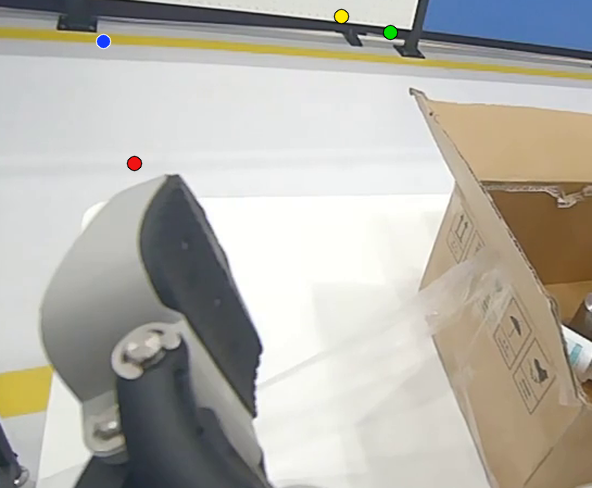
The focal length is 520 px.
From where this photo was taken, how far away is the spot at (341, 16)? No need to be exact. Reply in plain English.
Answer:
Maybe 8 ft.
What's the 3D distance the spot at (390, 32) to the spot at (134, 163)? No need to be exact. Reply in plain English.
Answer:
I'd say 5 ft.
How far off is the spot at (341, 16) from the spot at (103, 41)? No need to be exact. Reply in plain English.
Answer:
Around 3 ft, point to point.
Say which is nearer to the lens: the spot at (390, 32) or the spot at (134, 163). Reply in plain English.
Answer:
The spot at (134, 163) sits closer.
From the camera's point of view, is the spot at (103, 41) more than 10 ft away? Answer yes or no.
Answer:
no
